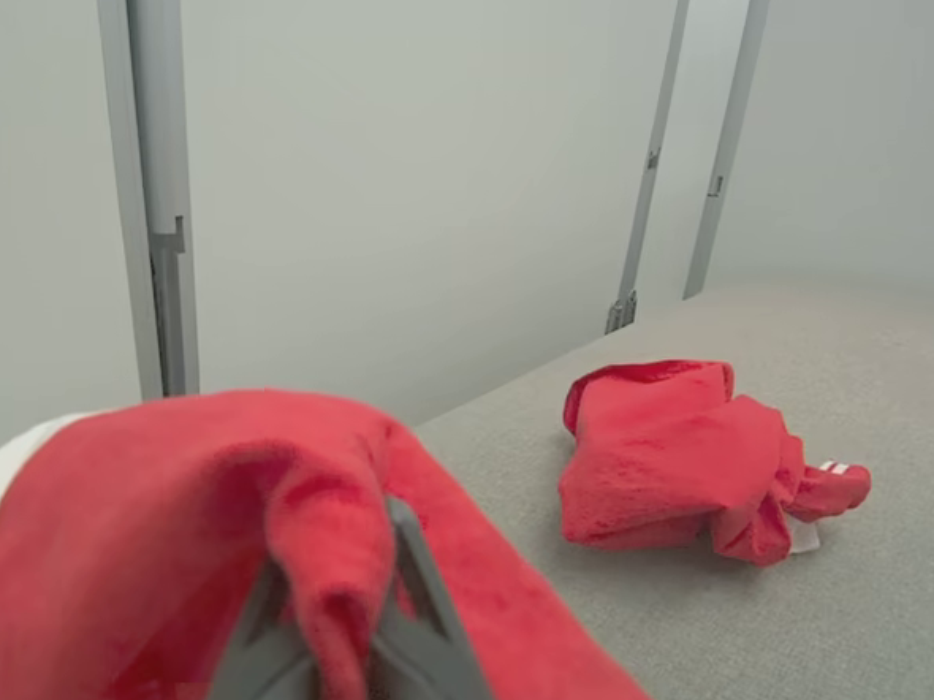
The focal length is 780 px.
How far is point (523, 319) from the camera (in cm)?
127.3
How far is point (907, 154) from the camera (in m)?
1.116
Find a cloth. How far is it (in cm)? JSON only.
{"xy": [686, 466], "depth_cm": 44.1}
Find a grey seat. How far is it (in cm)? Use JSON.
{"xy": [841, 661], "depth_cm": 41.7}
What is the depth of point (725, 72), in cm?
124.4
